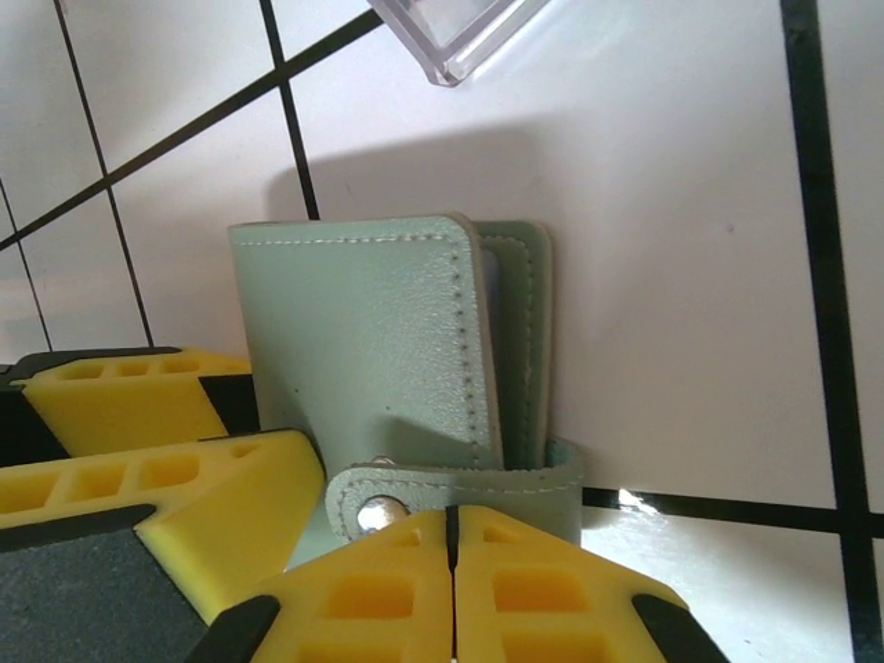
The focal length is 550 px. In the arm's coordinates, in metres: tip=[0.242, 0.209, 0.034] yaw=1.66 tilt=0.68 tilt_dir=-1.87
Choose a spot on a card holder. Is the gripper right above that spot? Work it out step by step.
Card holder: at (366, 339)
Going straight down, the gripper lands at: (525, 480)
Error right in the picture ≈ -0.019 m
Error up in the picture ≈ 0.033 m
Picture right, in the arm's axes = (cos(yaw), sin(yaw)) = (cos(1.66), sin(1.66)) = (-0.089, 0.996)
Picture up, in the arm's axes = (-sin(yaw), cos(yaw)) = (-0.996, -0.089)
Move = error right × picture right + error up × picture up = -0.019 × (-0.089, 0.996) + 0.033 × (-0.996, -0.089) = (-0.031, -0.022) m
Target = tip + move = (0.242, 0.209) + (-0.031, -0.022) = (0.211, 0.187) m
Length of the move = √((-0.031)² + (-0.022)²) = 0.038 m
Lined up (within 0.02 m)? 0.038 ≥ 0.02, so no
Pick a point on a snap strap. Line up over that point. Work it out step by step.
Snap strap: at (456, 491)
Going straight down, the gripper lands at: (525, 480)
Error right in the picture ≈ 0.001 m
Error up in the picture ≈ 0.009 m, after correcting for the viewing angle (in raw pixels, the point is below the landing spot)
Picture right, in the arm's axes = (cos(yaw), sin(yaw)) = (cos(1.66), sin(1.66)) = (-0.089, 0.996)
Picture up, in the arm's axes = (-sin(yaw), cos(yaw)) = (-0.996, -0.089)
Move = error right × picture right + error up × picture up = 0.001 × (-0.089, 0.996) + 0.009 × (-0.996, -0.089) = (-0.009, 0.000) m
Target = tip + move = (0.242, 0.209) + (-0.009, 0.000) = (0.233, 0.209) m
Length of the move = √((-0.009)² + 0.000²) = 0.009 m
Lined up before the move (within 0.02 m)? 0.009 < 0.02, so yes
